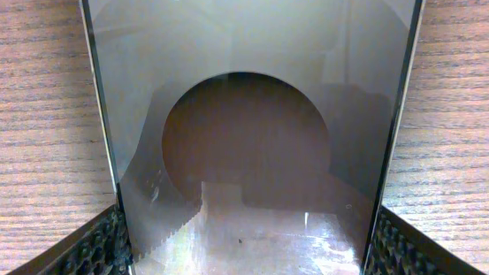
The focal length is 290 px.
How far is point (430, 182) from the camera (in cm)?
8.9
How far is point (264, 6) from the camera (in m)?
0.060
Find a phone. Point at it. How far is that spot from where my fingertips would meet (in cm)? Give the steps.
Where the fingertips would meet: at (252, 221), depth ≈ 9.5 cm
Phone: at (251, 51), depth ≈ 6.4 cm
Forward = object depth − fingertip depth = 6.4 − 9.5 = -3.1 cm
Right of the fingertips ≈ 0.0 cm
Down from the fingertips ≈ -4.9 cm
Straight-line distance = √(forward² + right² + down²) = √((-3.1)² + 0.0² + (-4.9)²) = 5.8 cm
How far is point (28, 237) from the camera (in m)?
0.100
